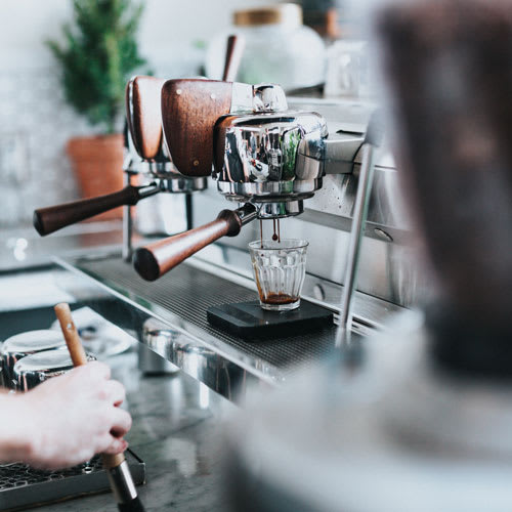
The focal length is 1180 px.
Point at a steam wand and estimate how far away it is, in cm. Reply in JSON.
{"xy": [359, 225], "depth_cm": 110.9}
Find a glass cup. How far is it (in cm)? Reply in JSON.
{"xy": [279, 272], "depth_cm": 127.9}
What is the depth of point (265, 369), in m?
1.133
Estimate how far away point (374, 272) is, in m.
1.320
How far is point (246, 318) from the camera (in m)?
1.259
